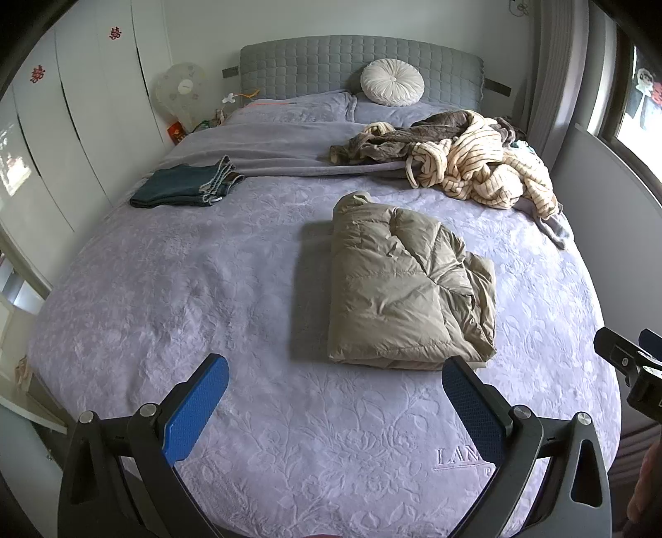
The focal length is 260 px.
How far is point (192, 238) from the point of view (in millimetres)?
598

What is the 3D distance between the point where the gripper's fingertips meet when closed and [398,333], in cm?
23.3

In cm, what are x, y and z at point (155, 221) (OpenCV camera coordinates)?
(-56.7, -19.4, 65.8)

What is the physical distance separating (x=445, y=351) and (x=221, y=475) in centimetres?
38.9

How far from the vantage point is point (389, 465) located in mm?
296

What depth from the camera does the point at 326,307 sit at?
486 mm

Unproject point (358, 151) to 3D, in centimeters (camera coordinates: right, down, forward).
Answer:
(7.6, -39.7, 70.5)

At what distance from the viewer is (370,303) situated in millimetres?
379

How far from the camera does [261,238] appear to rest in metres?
0.599

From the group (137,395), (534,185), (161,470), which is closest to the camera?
(161,470)

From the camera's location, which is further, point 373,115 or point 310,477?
point 373,115

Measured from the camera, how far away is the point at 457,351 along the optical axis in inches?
12.91

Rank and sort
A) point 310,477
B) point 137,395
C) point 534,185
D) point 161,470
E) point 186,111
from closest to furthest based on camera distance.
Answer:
point 161,470 → point 310,477 → point 137,395 → point 534,185 → point 186,111

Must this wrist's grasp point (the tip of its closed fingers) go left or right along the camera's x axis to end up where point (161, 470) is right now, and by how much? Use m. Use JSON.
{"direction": "left", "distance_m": 0.046}

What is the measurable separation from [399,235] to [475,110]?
1.520 metres

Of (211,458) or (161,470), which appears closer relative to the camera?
(161,470)

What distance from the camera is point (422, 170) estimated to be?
0.686 metres

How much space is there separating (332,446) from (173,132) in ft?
8.073

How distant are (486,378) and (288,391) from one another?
13.75 inches

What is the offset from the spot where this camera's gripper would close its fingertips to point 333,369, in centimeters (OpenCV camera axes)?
(0.0, 11.2, 28.4)

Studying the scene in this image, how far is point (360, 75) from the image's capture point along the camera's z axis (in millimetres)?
1203

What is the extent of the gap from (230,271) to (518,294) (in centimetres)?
65.8

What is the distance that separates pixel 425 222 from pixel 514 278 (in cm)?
29.7

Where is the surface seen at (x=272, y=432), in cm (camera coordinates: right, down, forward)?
(-9.6, 23.6, 34.4)

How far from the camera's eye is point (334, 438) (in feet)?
1.104

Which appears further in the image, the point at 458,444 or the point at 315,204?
the point at 315,204

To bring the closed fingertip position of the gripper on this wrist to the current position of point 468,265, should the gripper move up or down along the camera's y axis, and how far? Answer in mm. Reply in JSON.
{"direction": "up", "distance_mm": 68}
